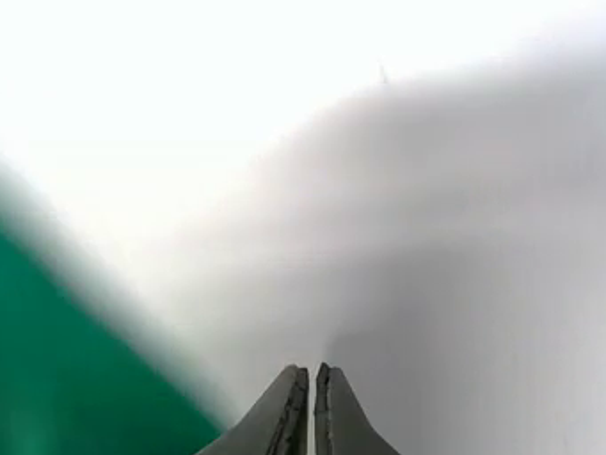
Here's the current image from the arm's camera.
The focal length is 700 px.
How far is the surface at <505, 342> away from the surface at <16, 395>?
4.7 inches.
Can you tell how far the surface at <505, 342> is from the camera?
6.3 inches.
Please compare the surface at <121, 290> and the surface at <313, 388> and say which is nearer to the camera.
The surface at <313, 388>.
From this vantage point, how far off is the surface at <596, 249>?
6.1 inches.
